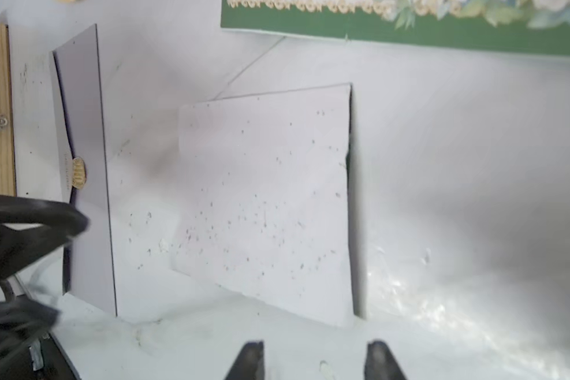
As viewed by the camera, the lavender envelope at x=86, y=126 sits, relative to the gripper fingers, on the left.
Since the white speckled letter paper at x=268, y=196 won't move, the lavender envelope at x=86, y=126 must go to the right in the image to meet it.
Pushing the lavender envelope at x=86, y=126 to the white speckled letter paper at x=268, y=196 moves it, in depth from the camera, closer
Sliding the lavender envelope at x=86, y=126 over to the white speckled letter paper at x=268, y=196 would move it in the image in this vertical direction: down.
